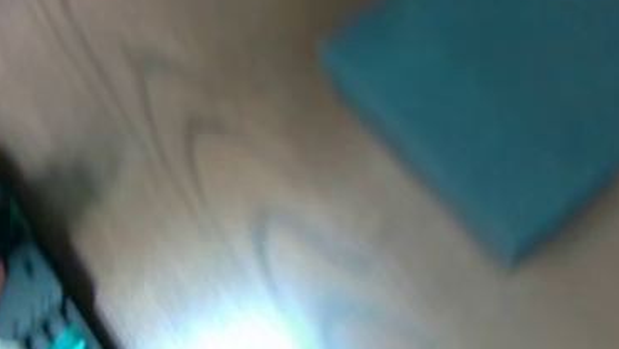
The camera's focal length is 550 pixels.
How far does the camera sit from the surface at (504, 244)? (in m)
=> 0.328 m
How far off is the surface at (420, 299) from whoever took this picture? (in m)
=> 0.414 m
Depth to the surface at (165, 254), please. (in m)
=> 0.484 m
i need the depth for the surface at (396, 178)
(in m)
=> 0.450 m
